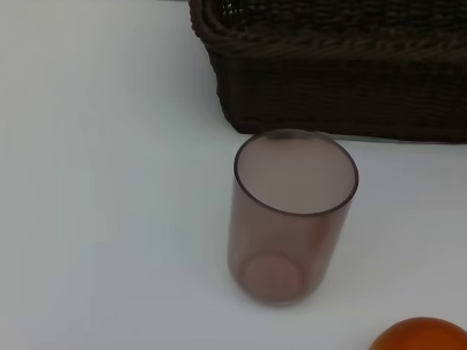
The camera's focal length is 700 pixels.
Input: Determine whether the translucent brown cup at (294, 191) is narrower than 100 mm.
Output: Yes
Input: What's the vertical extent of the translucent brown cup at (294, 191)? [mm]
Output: 99
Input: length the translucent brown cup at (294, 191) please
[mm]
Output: 109
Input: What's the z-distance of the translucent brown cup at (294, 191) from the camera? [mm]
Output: 441
